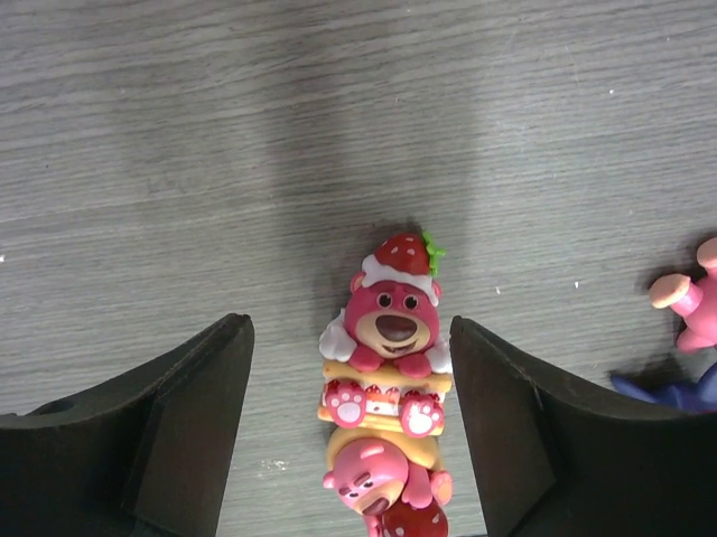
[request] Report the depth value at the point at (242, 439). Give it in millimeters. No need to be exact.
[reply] about 224 mm
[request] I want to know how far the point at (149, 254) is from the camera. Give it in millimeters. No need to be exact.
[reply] about 176 mm
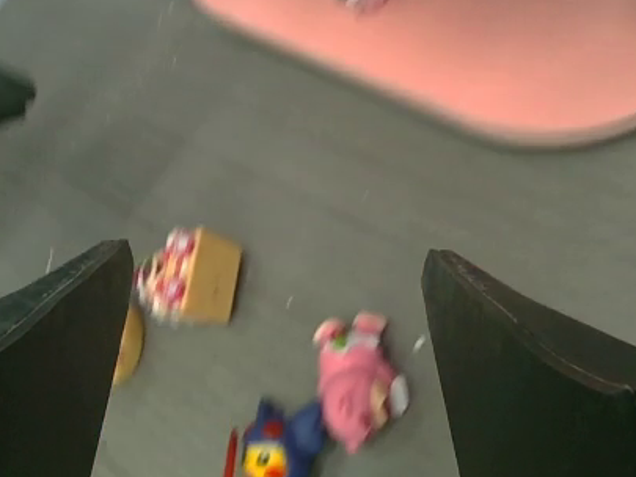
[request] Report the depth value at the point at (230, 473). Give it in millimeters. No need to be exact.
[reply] about 297 mm
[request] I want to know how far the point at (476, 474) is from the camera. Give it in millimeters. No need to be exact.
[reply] about 116 mm
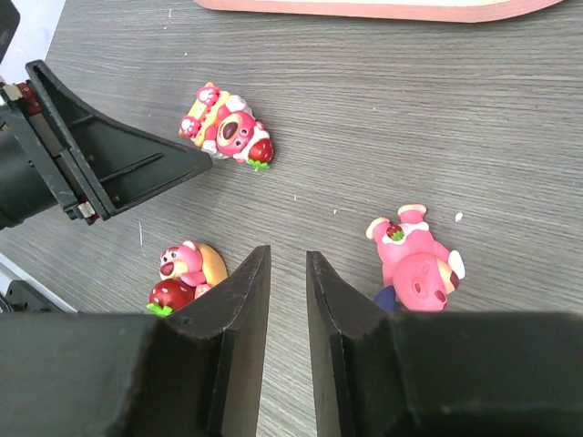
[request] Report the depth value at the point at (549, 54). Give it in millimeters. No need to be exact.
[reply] about 206 mm
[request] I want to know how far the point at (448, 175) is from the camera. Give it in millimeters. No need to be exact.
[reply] about 221 mm
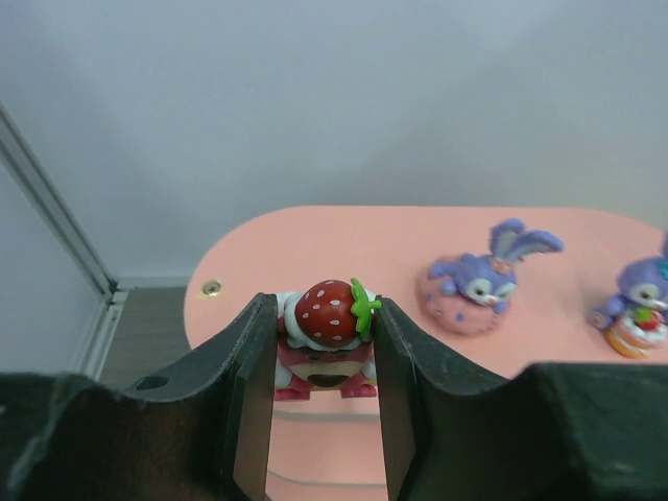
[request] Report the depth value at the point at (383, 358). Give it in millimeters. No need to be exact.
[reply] about 107 mm
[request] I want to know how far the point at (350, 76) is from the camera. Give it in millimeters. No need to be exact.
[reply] about 511 mm
